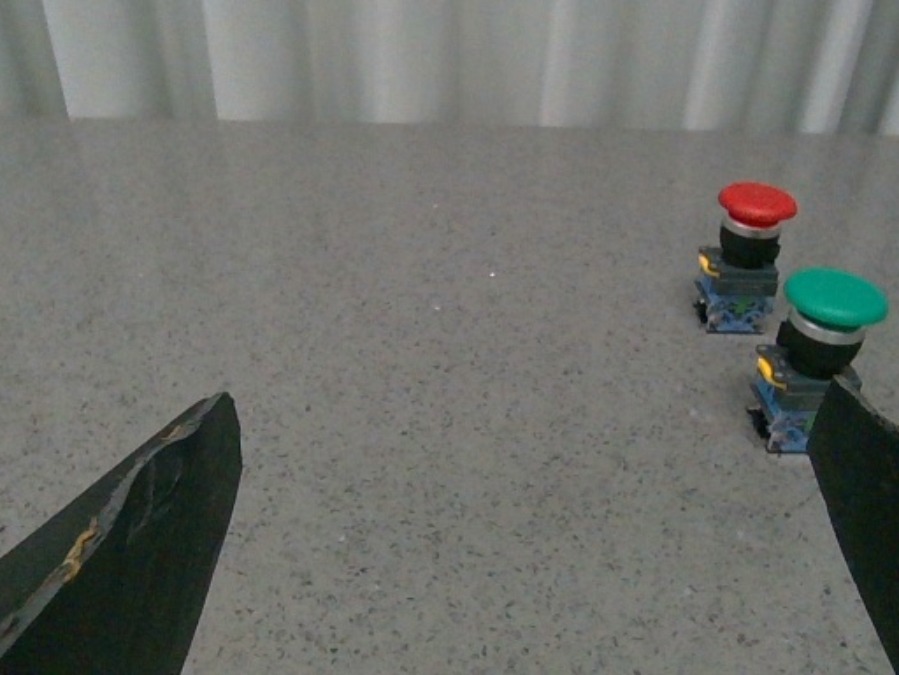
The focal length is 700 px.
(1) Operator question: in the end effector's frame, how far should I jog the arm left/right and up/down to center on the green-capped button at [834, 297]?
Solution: Right by 13.9 cm, then down by 8.0 cm
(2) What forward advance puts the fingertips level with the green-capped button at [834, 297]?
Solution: 14.8 cm
